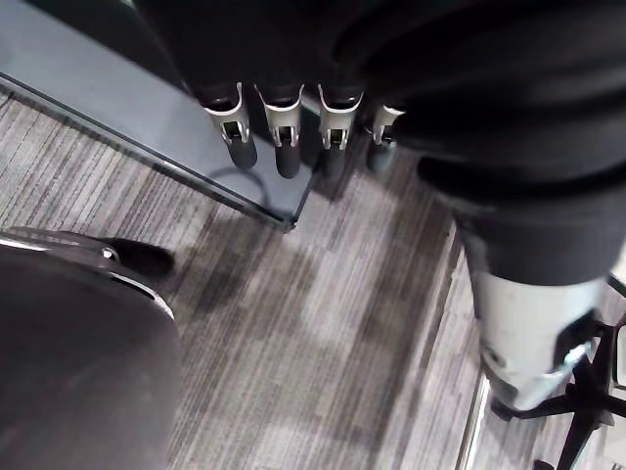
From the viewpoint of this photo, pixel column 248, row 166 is 158 mm away.
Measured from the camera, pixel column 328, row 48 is 65 mm away.
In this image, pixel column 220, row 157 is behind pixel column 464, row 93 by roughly 388 mm.
